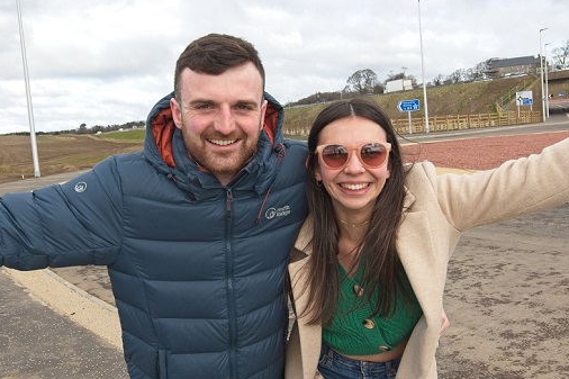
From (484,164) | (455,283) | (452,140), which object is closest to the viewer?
(455,283)

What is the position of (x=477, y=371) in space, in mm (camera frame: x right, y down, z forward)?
(1359, 1298, 4664)

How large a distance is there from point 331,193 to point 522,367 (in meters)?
3.08

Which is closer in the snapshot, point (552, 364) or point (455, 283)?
point (552, 364)

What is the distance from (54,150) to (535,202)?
196 feet

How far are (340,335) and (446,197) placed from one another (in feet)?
2.04

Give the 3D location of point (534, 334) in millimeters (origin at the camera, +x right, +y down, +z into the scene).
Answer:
(2001, 1173, 5334)

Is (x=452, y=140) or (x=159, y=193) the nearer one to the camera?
(x=159, y=193)

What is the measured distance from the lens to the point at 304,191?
2429mm

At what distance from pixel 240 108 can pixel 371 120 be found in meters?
0.47

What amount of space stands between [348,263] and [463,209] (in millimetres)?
443

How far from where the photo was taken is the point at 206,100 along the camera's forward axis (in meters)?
2.15

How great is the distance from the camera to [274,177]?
232cm

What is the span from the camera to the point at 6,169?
41.0 meters

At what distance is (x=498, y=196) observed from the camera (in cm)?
226

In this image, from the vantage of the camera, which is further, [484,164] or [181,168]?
[484,164]

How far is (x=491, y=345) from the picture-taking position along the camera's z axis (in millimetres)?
5154

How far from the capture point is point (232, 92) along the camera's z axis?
7.07ft

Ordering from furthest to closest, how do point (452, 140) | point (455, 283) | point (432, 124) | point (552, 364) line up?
point (432, 124)
point (452, 140)
point (455, 283)
point (552, 364)

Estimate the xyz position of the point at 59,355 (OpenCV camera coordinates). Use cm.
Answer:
(-201, 148, 551)

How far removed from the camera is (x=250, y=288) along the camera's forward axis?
2287 mm

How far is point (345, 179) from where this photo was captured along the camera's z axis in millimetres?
2254

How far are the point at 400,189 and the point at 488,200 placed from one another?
297 mm
